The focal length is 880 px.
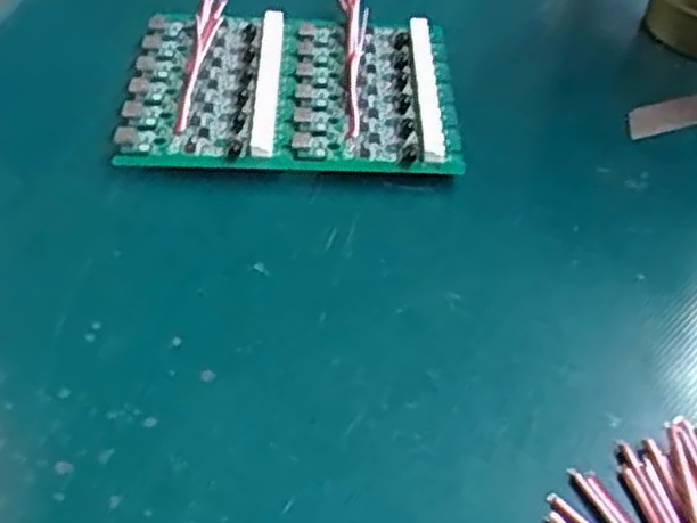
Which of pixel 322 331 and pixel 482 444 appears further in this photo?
pixel 322 331

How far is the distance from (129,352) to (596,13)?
0.983 ft

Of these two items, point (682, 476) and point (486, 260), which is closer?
point (682, 476)

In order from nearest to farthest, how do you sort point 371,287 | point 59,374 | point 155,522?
point 155,522 < point 59,374 < point 371,287

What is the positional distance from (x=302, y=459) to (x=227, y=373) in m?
0.037

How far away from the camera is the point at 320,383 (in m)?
0.258

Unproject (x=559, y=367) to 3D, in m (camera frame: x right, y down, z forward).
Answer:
(0.064, 0.032, 0.263)

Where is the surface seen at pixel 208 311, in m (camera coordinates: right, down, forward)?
(-0.044, 0.016, 0.280)

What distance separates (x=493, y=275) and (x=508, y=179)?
2.09 inches

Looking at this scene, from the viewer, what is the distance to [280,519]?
228 mm

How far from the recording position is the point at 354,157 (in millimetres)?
325

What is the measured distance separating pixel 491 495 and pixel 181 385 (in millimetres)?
94

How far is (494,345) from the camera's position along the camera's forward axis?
0.884 feet

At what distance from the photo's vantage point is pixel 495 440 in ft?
0.802

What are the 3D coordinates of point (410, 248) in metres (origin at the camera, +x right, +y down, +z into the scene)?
(0.021, -0.004, 0.302)

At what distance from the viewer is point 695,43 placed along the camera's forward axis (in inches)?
15.33

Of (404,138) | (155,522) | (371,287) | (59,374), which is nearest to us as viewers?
(155,522)

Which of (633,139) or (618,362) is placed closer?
(618,362)

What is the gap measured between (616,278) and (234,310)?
12.6cm

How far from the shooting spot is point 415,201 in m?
0.324

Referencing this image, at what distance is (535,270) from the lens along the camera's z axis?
29.3 cm

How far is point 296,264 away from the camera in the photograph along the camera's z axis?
0.299 metres

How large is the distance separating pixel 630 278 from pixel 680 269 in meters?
0.020
